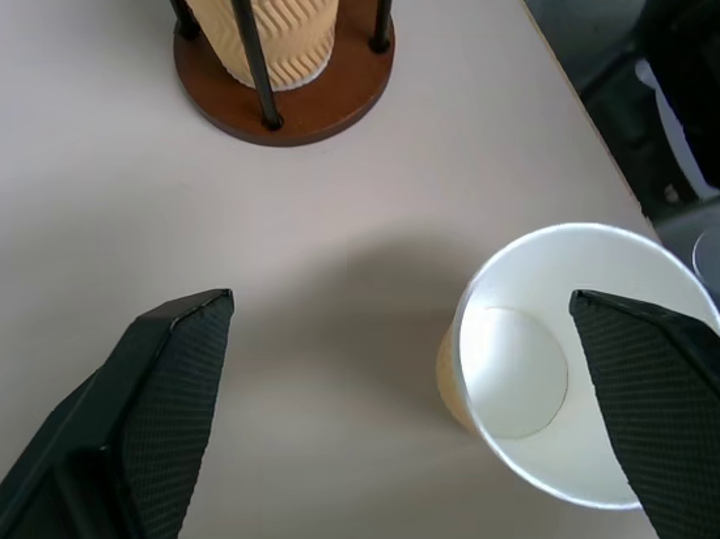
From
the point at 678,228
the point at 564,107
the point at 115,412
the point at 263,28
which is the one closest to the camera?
the point at 115,412

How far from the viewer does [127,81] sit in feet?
0.78

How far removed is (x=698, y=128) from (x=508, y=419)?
0.33m

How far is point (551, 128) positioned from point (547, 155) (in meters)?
0.01

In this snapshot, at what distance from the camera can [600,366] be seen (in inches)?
3.82

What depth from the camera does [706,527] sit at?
68 mm

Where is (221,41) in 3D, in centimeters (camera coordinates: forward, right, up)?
(19.9, -5.4, 9.0)

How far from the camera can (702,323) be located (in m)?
0.08

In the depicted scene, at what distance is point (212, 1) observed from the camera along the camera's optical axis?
17.4 cm

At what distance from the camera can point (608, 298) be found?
3.65 inches

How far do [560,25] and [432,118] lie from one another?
0.30m

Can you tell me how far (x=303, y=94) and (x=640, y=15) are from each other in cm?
32.9

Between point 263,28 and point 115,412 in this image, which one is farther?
point 263,28

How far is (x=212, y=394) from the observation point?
0.09 m

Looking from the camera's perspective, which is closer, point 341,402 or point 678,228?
point 341,402

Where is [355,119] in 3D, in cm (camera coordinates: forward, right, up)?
(23.7, -0.2, 6.9)

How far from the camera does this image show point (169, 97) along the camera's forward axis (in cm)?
23.8

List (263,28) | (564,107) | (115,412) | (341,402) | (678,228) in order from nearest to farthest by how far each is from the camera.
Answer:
(115,412), (263,28), (341,402), (564,107), (678,228)

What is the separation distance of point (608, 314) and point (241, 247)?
164 mm

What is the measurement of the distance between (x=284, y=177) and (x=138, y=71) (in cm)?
8.9

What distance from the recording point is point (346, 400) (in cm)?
21.2

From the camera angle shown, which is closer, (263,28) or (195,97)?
(263,28)

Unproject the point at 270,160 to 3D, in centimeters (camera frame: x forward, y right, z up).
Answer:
(23.3, -4.1, 5.0)
